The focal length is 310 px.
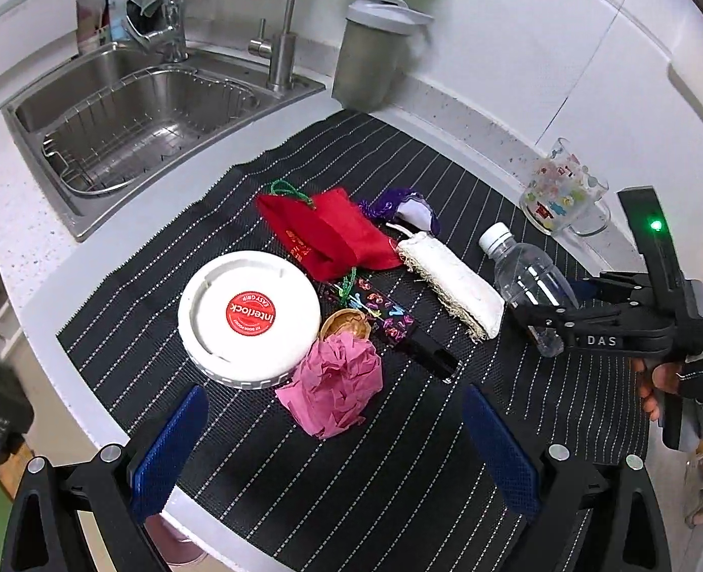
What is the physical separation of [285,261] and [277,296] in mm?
25

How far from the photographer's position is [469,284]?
233 mm

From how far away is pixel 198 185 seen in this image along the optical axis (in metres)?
0.258

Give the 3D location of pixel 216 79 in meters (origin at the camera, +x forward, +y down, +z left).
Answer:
(0.391, -0.341, 0.212)

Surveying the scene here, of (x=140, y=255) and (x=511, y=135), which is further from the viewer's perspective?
(x=511, y=135)

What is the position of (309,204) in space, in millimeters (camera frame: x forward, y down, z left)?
(240, -65, 32)

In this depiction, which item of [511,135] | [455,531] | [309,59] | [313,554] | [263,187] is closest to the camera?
[313,554]

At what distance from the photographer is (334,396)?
165 mm

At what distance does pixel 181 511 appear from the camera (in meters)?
0.132

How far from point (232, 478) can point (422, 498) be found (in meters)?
0.126

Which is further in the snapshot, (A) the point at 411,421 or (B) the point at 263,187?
(B) the point at 263,187

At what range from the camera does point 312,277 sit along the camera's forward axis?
0.224m

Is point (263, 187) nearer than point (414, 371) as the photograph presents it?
No

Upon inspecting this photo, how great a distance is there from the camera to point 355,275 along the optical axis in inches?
8.54

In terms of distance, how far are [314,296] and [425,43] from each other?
0.399 metres

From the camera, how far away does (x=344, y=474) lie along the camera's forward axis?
17.1 cm

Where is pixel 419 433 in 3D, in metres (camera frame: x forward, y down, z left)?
(0.195, 0.101, -0.048)

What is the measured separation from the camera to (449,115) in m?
0.394

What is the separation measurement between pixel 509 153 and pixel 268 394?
43.4cm

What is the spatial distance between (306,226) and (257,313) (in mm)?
67

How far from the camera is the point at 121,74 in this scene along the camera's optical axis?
20.71 inches

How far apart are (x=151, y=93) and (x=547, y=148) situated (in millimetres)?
673

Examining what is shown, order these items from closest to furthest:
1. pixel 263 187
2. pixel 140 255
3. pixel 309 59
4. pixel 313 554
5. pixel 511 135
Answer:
pixel 313 554, pixel 140 255, pixel 263 187, pixel 511 135, pixel 309 59
